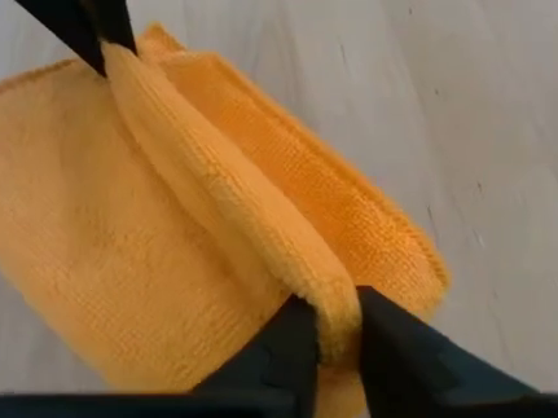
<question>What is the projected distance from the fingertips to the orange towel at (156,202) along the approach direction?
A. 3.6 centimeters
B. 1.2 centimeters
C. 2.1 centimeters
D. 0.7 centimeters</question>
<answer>A</answer>
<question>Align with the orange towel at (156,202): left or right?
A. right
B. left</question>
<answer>B</answer>
